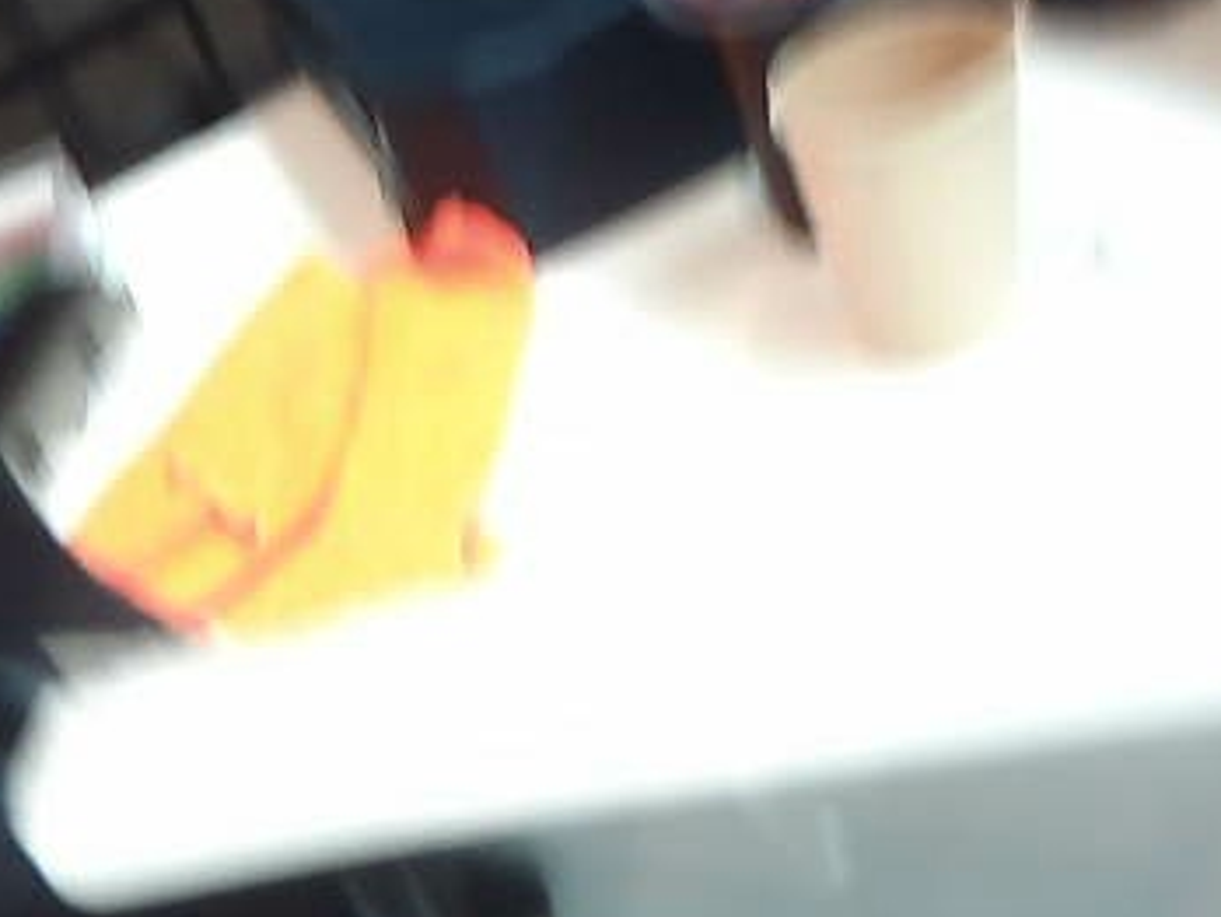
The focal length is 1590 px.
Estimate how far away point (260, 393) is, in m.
0.632
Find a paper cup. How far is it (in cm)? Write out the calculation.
Pixel: (935, 36)
Opposite edges: (790, 165), (1014, 169)
Span in pixels = √((1014 - 790)² + (169 - 165)²) = 224 px
Actual span ≈ 6.7 cm
Depth = focal length × actual span / span in pixels = 1590 × 6.7 / 224 = 47.6 cm
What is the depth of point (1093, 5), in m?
0.648
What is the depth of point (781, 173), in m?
0.579
